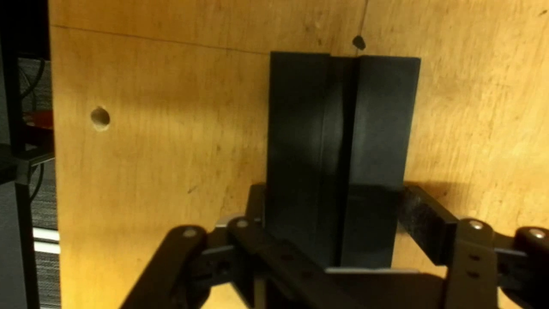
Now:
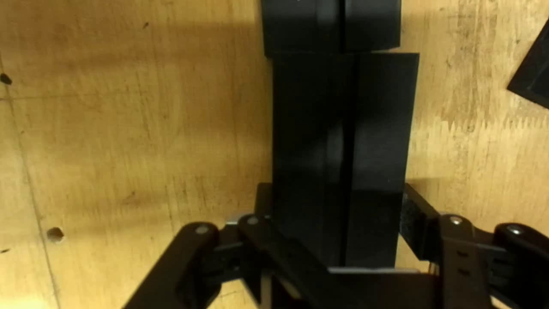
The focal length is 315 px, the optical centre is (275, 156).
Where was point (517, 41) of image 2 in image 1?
out of view
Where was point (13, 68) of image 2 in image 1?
[372, 33]
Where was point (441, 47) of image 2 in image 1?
out of view
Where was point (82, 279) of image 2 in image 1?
hidden
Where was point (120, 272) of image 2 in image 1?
hidden
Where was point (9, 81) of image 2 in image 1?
[362, 46]
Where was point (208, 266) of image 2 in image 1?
on the gripper
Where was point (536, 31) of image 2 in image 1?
out of view
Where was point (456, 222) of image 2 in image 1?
on the gripper
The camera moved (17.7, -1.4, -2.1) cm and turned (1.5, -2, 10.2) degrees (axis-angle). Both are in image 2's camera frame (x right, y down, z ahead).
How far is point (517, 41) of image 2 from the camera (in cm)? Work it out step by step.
Match in image 1: out of view, so can't triangulate
Depth ≈ 15.9 cm
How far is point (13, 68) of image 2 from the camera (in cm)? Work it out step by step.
Match in image 1: (372, 33)
Lens distortion: small
With the camera's turn undone = (372, 33) rotated by (-1.5, 2, -10.2) degrees = (360, 25)
Disparity in x = 360 - 13 = 347 px
Pixels from centre = 360 - 275 = 85 px
Depth = (focal length × move right - pixels from centre × move ahead) / disparity = (315 × 17.7 - 85 × (-2.1)) / 347 = (5575.5 - (-178.5)) / 347 = 5754 / 347 = 16.6 cm
